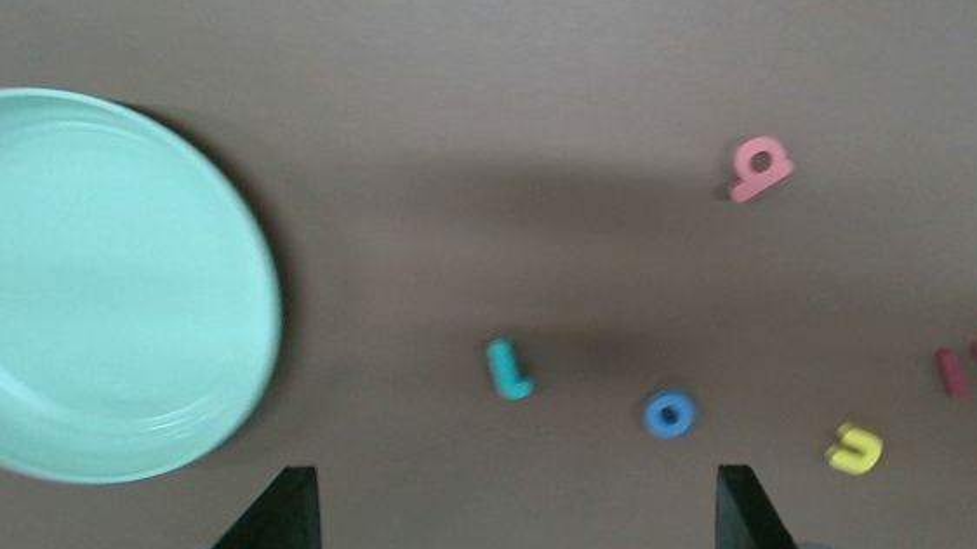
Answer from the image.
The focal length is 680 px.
Query: Work out how much the end effector should move sideways and vertically to point at the green plate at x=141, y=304.
Result: Left 20.5 centimetres, up 0.5 centimetres.
Query: camera to the green plate distance pls
Result: 34.2 centimetres.
